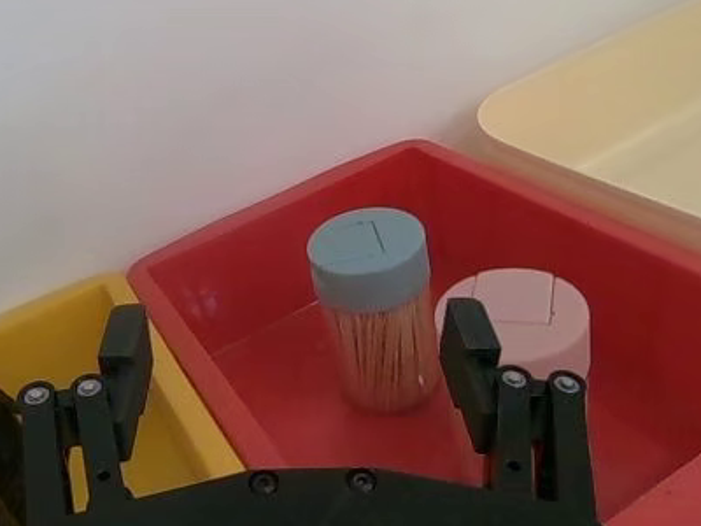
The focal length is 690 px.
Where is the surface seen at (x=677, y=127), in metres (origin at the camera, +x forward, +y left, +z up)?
(0.487, -0.219, 0.092)

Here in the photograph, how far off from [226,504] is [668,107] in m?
0.467

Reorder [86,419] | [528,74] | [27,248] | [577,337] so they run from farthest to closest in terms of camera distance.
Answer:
[528,74]
[27,248]
[577,337]
[86,419]

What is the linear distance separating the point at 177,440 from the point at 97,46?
0.173 metres

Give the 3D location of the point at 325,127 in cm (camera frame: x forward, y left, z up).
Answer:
(37.6, 1.4, 7.4)

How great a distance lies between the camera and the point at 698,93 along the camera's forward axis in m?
0.496

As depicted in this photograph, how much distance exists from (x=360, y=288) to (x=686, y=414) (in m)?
0.135

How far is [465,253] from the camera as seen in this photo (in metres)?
0.375

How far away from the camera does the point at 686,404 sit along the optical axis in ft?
0.917

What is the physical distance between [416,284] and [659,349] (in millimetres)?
96

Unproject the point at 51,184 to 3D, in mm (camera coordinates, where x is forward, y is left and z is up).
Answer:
(297, 134, 35)

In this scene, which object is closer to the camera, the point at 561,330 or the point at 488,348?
the point at 488,348

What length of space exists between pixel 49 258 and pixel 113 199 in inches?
1.58

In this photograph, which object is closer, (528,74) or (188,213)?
(188,213)

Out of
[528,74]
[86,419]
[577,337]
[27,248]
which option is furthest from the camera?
[528,74]

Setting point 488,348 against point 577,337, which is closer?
point 488,348

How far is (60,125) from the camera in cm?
29.2

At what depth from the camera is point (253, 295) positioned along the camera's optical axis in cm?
36.3

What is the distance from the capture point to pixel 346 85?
375mm

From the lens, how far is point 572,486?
0.439 feet

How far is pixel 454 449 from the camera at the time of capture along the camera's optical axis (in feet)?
0.992

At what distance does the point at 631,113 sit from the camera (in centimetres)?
47.4

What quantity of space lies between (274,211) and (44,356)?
13.4cm
